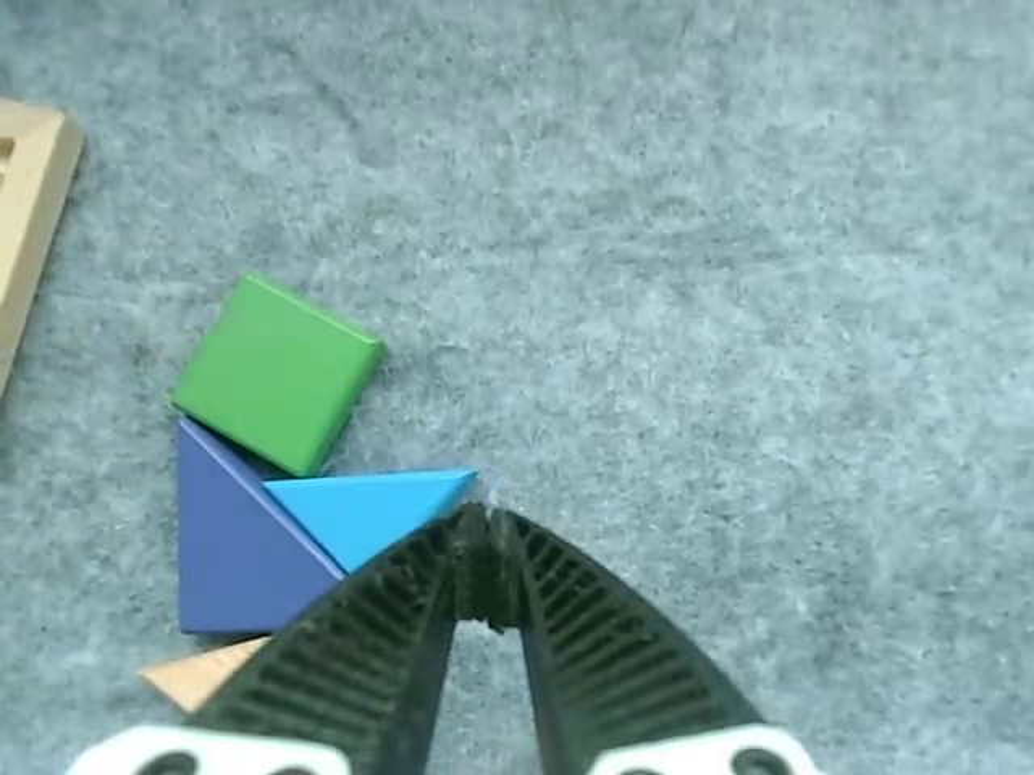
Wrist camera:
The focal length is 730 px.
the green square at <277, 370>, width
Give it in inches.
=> 1.4 inches
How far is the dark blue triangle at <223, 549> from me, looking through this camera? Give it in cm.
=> 15.7 centimeters
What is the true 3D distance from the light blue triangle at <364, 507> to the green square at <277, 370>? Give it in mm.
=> 36 millimeters
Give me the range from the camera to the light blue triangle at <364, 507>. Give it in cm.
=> 15.5 centimeters
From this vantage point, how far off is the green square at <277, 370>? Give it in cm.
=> 16.1 centimeters
